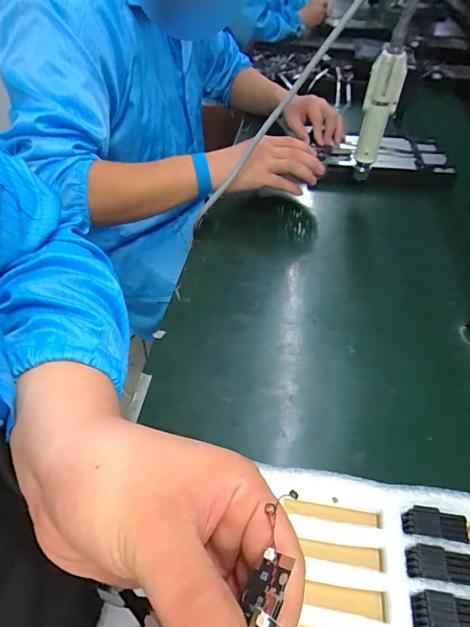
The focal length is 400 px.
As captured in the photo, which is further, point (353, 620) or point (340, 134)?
point (340, 134)

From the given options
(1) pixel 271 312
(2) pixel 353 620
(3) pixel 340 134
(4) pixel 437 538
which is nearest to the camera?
(2) pixel 353 620

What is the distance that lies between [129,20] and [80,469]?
614 millimetres

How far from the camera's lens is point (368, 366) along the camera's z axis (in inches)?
17.37

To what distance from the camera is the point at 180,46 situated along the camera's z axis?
658 millimetres

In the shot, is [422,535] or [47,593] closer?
[47,593]

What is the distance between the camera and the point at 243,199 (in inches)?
27.36

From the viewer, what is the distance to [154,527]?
5.73 inches

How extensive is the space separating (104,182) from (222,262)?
197mm

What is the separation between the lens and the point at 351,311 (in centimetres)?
50.2

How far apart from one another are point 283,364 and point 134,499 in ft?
0.958

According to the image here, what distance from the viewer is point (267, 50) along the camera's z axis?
4.345 feet

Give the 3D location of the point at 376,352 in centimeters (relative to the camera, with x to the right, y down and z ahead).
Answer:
(16.0, 4.4, 45.7)

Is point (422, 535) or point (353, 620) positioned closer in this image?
point (353, 620)

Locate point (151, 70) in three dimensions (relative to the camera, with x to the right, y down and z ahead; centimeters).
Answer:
(-12.6, -36.9, 61.2)

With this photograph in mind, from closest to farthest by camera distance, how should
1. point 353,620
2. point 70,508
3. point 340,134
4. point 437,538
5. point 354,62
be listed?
point 70,508, point 353,620, point 437,538, point 340,134, point 354,62

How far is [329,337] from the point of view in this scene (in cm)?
46.3

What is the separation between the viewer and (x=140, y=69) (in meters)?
0.582

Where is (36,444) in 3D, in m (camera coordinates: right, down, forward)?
(-0.091, 0.060, 0.185)

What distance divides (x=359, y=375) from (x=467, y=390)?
0.368ft

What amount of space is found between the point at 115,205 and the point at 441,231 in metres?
0.484

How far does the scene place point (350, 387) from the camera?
41.6 centimetres

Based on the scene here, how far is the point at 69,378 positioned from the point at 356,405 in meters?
0.285
